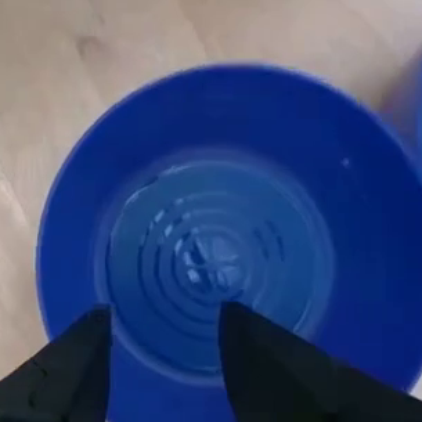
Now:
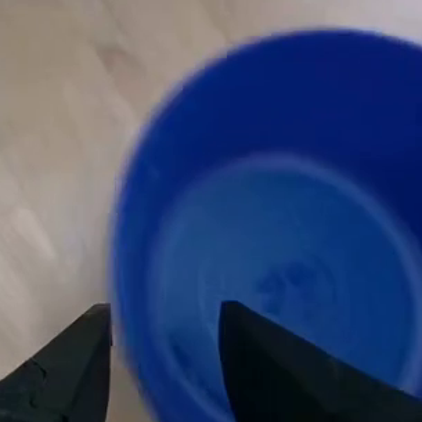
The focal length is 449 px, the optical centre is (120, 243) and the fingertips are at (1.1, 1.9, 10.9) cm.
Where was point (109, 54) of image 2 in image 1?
[85, 44]
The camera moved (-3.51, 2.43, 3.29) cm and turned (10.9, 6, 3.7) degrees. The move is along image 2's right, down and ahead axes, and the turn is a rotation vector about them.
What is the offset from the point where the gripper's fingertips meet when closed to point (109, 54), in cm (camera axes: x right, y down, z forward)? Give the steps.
Same point in image 1: (85, 44)
Lens distortion: small
Without the rotation = (85, 44) rotated by (-10.9, -6, -3.7) degrees = (31, 141)
Disparity in y = 141 - 54 = 87 px
Pixels from centre = 141 - 243 = -102 px
Depth = (focal length · move down - pixels from centre · move ahead) / disparity = (449 · 2.43 - (-102) · 3.29) / 87 = (1091.07 - (-335.58)) / 87 = 1426.65 / 87 = 16.4 cm
Right of the camera = (x - centre x) · depth / focal length = (109 - 120) · 16.4 / 449 = -0.4 cm
Down from the camera = (y - centre y) · depth / focal length = (54 - 243) · 16.4 / 449 = -6.9 cm
Offset = (right, down, depth) - fingertips = (-0.4, -6.9, 16.4) - (1.1, 1.9, 10.9) = (-1.5, -8.8, 5.5) cm
Is that point where the fingertips would close? no
